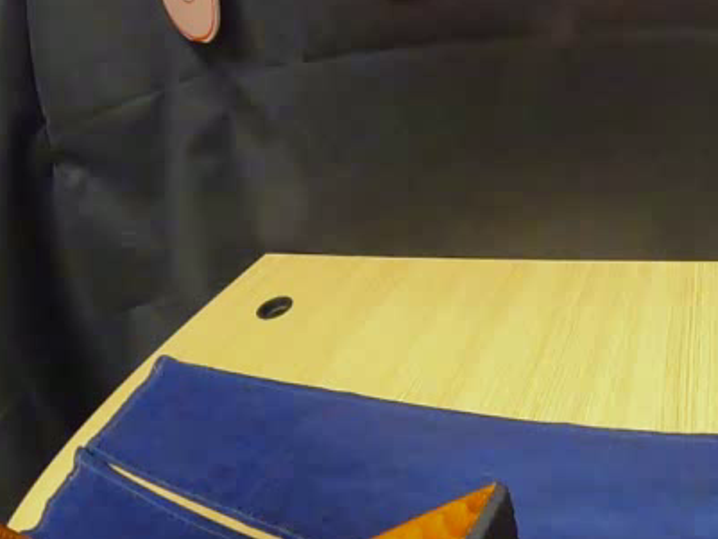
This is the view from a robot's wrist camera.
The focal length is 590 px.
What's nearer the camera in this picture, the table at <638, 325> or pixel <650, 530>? Pixel <650, 530>.
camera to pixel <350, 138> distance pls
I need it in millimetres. 641 millimetres.
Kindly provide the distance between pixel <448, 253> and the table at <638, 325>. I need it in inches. 10.4 inches.
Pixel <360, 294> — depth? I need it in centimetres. 71.4 centimetres.
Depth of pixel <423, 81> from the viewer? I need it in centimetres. 53.8 centimetres.
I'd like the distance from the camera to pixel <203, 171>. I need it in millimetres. 839 millimetres.
